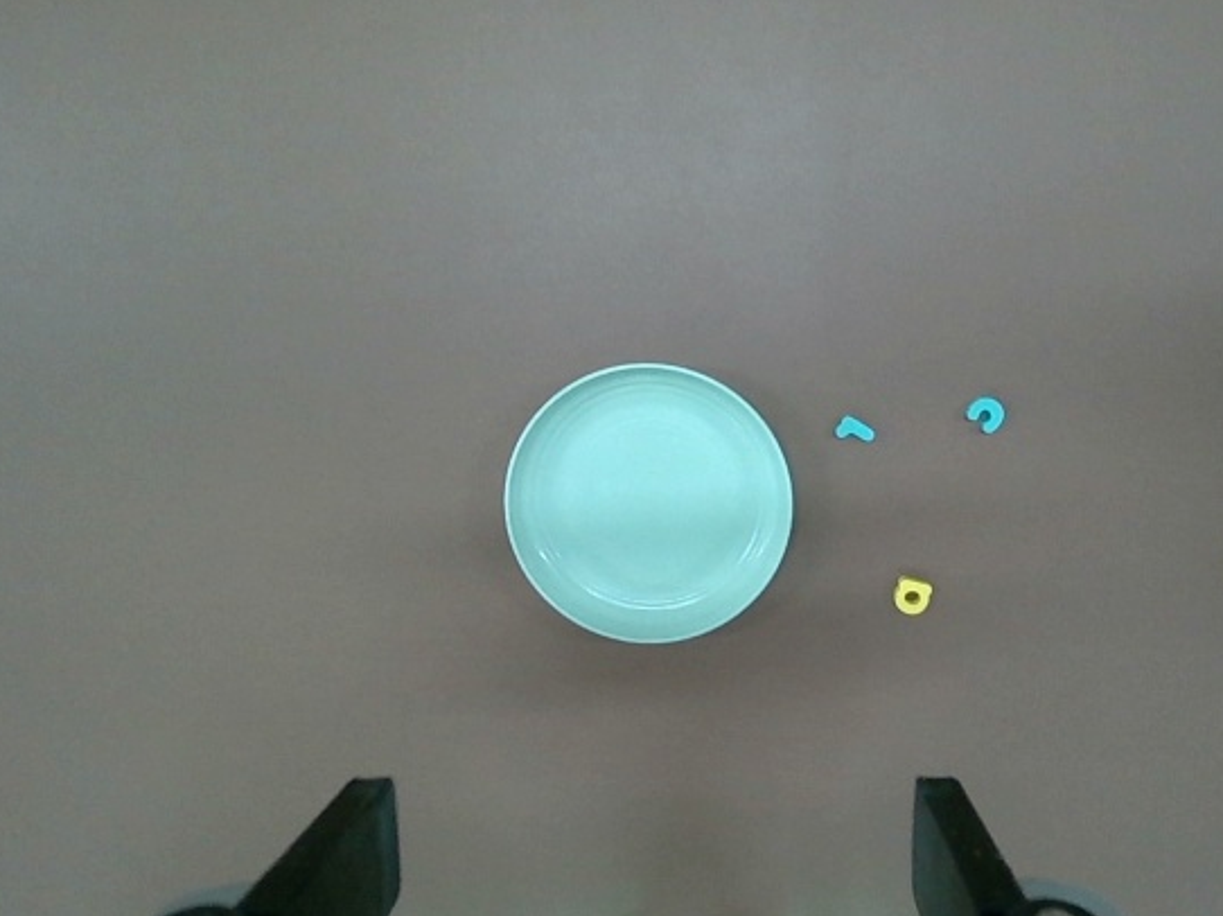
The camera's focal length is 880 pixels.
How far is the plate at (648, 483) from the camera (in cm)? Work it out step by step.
True span: about 19.7 cm
Edges: (506, 503), (790, 503)
Span in the image = 790 - 506 = 284 px
Distance = focal length * true span / span in the image = 880 * 19.7 / 284 = 61.0 cm
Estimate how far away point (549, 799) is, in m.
0.672
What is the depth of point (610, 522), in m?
0.626
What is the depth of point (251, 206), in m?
0.588
